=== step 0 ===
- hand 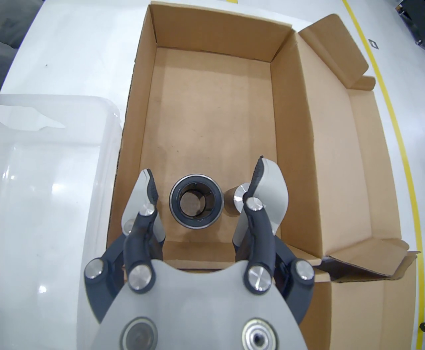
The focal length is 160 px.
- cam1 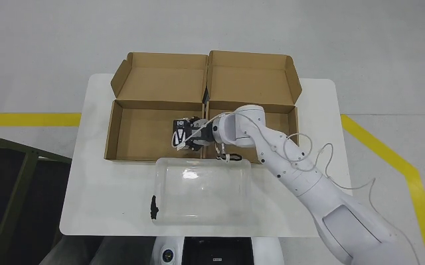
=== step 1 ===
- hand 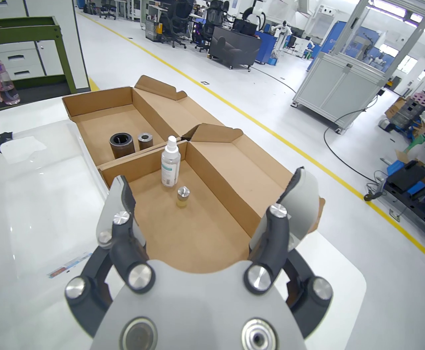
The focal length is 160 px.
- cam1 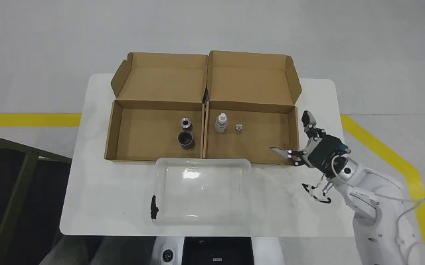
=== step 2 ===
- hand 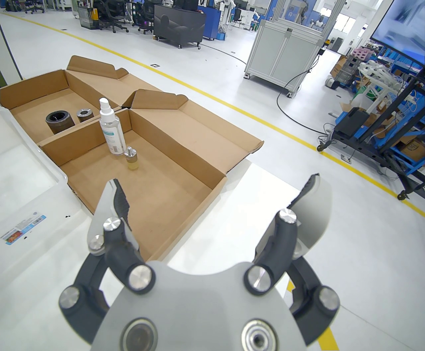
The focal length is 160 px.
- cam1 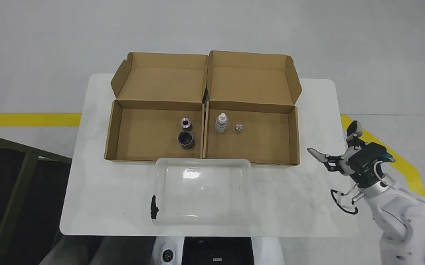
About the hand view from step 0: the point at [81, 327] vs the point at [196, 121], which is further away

The point at [196, 121]

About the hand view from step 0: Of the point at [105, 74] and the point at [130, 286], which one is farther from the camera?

The point at [105, 74]

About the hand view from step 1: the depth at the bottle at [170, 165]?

~33.3 centimeters

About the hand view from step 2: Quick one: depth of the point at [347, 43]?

~520.8 centimeters

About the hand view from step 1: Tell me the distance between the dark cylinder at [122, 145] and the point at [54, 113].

~35.4 centimeters

